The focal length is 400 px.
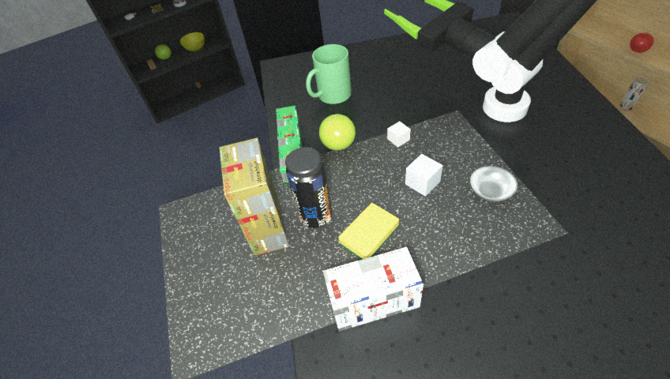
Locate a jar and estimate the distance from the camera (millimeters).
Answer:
[309,186], 638 millimeters

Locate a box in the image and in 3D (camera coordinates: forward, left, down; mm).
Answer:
(374, 288), at (563, -55, 138)

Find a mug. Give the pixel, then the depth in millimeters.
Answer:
(330, 74), 894 millimeters

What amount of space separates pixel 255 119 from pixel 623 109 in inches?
71.36

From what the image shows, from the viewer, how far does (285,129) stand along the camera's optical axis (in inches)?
33.65

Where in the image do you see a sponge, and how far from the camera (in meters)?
[369,231], 0.688 meters

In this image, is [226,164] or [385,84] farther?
[385,84]

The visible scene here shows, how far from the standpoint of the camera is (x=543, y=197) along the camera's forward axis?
728mm

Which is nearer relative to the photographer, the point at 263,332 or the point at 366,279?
the point at 366,279

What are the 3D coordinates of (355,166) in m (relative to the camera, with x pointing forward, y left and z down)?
(0.821, -0.041, -0.047)

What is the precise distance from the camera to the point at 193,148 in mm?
2255

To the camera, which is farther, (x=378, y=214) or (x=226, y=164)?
(x=378, y=214)

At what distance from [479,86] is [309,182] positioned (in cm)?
54.2

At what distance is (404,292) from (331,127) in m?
0.38

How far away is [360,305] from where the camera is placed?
56.0cm

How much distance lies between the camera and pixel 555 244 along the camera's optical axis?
666mm

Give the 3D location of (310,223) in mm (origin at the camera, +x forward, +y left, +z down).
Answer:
(718, 44, 61)

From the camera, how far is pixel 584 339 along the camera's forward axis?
56.8 centimetres

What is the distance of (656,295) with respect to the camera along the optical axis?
23.50 inches

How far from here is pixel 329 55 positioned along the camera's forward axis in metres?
0.94

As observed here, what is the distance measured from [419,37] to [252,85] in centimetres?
190.3
